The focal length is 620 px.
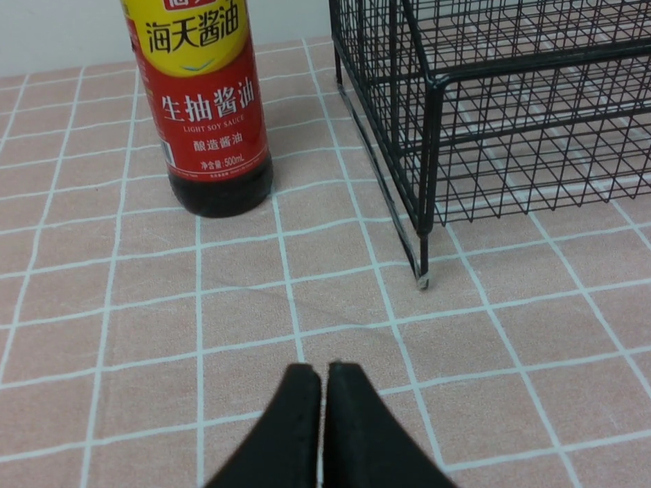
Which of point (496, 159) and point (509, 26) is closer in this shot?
point (496, 159)

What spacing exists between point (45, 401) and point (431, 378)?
178 mm

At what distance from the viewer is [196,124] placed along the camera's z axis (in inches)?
13.28

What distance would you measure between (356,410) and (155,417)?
20.5cm

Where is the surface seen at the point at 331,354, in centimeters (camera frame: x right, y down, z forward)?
(0.3, 5.3, 29.8)

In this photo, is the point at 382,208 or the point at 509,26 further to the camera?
the point at 509,26

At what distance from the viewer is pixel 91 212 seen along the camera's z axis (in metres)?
0.400

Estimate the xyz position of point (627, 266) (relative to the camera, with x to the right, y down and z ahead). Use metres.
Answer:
(0.157, 0.012, 0.331)

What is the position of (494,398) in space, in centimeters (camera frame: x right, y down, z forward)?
(7.4, 6.7, 27.4)

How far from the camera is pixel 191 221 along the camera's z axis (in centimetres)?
38.5

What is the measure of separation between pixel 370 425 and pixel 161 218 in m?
0.321

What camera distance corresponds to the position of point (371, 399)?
99 mm

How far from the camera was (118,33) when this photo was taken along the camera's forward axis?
56.1 cm

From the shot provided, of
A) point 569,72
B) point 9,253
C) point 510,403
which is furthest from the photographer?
point 569,72

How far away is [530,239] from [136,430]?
228mm

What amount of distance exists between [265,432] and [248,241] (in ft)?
0.926

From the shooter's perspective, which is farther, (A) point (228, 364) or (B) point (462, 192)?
(B) point (462, 192)

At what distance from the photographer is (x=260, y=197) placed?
389 mm

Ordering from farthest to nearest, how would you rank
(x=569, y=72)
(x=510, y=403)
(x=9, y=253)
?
1. (x=569, y=72)
2. (x=9, y=253)
3. (x=510, y=403)

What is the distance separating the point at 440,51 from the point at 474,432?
0.353 m

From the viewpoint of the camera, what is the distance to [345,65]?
18.46 inches

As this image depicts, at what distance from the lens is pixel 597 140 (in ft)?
1.288

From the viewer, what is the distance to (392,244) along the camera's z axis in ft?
1.170
